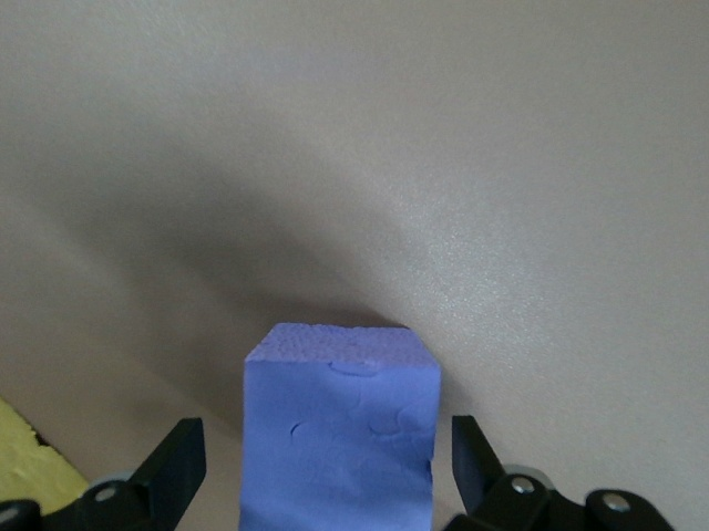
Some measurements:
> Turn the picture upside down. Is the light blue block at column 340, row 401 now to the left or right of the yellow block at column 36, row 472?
left
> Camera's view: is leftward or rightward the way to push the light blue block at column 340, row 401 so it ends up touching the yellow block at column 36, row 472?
leftward
